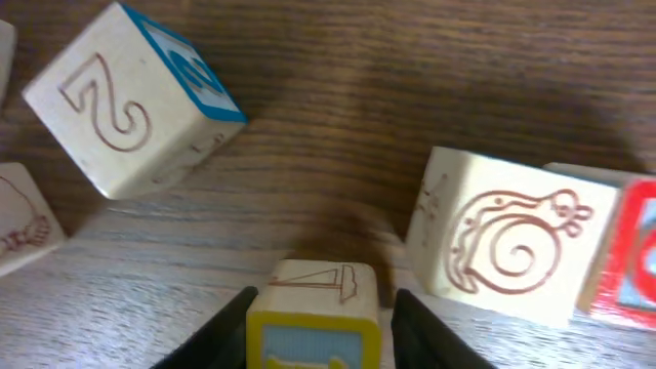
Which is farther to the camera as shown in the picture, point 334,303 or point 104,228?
point 104,228

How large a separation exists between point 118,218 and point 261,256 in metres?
0.049

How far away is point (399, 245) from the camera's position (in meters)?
0.100

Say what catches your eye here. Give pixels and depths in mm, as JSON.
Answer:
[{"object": "counter", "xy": [337, 133], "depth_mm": 98}, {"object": "yellow-faced block", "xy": [313, 313], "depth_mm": 73}, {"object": "snail block", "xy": [502, 241], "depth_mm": 66}]

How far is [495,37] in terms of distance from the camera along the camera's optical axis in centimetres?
9.0

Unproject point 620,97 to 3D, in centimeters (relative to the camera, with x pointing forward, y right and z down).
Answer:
(8.9, 7.9, -2.3)

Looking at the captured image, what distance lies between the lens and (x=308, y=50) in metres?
0.095

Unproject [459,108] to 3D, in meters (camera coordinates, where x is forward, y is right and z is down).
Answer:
(0.093, 0.038, -0.021)

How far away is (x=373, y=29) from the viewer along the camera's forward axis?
9.2cm

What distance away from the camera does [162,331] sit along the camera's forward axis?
4.44 inches

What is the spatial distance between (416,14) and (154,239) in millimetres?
105

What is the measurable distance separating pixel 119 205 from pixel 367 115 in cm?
8.5

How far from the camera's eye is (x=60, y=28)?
102mm

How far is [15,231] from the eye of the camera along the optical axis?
98mm

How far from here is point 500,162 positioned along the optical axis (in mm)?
64

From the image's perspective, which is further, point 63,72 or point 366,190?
point 366,190

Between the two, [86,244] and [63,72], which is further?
[86,244]

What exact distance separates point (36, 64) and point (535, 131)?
0.152m
